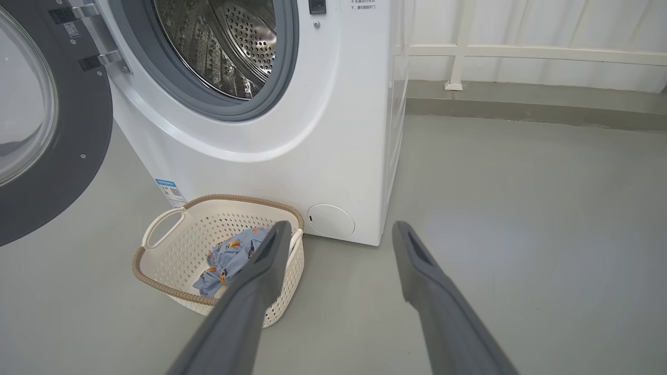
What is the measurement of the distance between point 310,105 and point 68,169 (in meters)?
0.416

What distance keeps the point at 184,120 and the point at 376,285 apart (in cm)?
49.2

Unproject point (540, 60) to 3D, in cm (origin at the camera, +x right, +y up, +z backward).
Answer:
(84.7, 51.3, -100.6)

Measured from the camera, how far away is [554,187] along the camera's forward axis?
66.3 cm

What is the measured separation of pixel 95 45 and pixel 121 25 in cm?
6.0

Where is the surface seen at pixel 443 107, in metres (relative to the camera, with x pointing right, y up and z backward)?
(0.454, 0.318, -1.032)

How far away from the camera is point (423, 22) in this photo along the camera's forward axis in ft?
3.240

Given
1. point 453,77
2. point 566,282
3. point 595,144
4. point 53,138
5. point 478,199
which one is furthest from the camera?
point 453,77

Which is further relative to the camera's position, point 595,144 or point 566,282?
point 595,144

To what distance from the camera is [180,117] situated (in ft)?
1.638

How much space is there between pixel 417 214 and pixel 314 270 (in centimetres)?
28.4

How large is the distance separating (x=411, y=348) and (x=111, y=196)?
97.0 centimetres

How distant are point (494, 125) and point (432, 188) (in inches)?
18.83

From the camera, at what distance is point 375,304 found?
0.471 m

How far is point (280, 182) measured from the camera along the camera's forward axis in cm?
50.8

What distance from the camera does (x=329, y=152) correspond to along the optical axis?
423 mm

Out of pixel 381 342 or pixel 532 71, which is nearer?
pixel 381 342

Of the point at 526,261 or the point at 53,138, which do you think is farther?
the point at 526,261

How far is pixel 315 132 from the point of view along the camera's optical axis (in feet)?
1.332

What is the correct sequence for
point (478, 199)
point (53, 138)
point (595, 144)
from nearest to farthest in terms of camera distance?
point (53, 138), point (478, 199), point (595, 144)

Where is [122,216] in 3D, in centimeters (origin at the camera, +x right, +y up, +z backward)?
(-60.8, -8.8, -74.5)

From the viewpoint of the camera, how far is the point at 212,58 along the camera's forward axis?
22.37 inches

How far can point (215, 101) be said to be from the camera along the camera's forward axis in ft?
1.559
